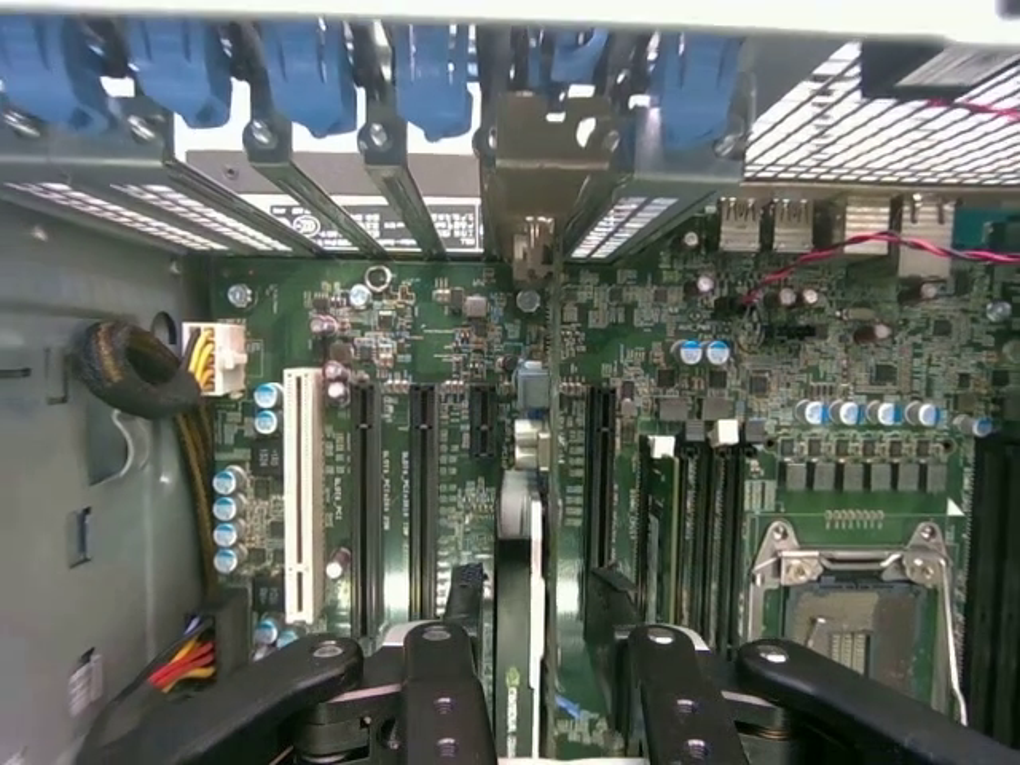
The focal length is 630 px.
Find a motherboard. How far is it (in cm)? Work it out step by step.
Position in the image: (756, 450)
Endpoints: (220, 523), (974, 456)
Size in the image = √((974 - 220)² + (523 - 456)²) = 757 px
Real size ≈ 27.1 cm
Distance from the camera = focal length · real size / size in the image = 630 · 27.1 / 757 = 22.6 cm
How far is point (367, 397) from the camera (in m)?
0.215
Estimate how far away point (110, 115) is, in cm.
10.4
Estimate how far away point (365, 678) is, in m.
0.098
